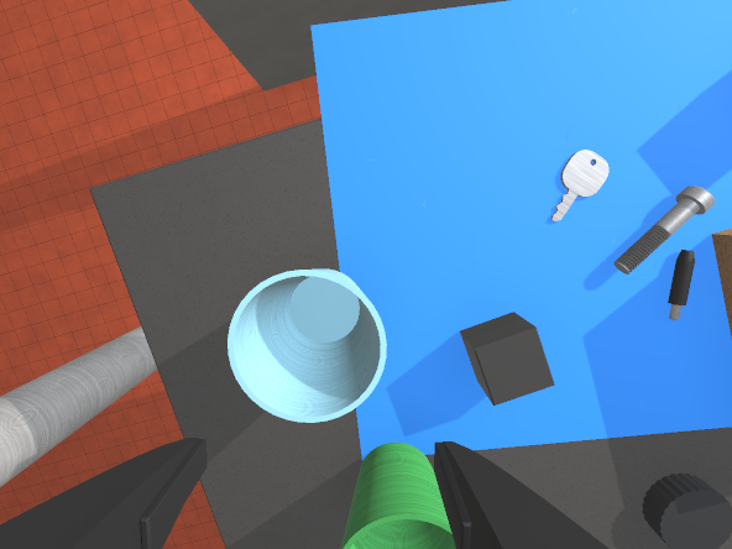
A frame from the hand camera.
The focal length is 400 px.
Quick check: how far is point x=349, y=10 from the plug seen at x=680, y=282?
825 mm
the camera and the key seen at x=580, y=179 less than 140 mm apart?
no
Tell me the distance from the viewpoint to the bolt seen at x=665, y=226.
257 mm
Give me the range from the camera to the cup seen at x=307, y=345.
270 mm
